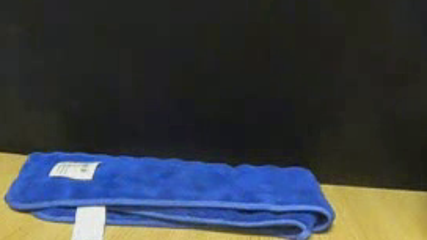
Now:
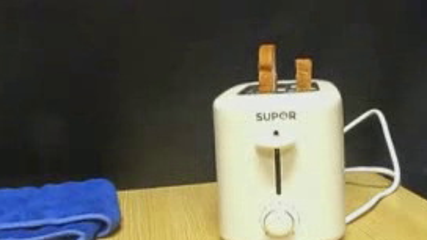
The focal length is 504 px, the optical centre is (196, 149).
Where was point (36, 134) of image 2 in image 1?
[247, 109]
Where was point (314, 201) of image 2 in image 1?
out of view
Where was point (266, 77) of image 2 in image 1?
out of view
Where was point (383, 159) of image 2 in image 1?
out of view
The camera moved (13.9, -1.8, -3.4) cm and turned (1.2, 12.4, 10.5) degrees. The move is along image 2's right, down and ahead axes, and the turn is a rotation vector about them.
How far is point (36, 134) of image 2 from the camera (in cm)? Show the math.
Match in image 1: (247, 109)
Lens distortion: too large to triangulate
Depth ≈ 68.3 cm
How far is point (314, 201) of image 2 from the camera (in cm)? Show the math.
Match in image 1: out of view, so can't triangulate
Depth ≈ 45.8 cm
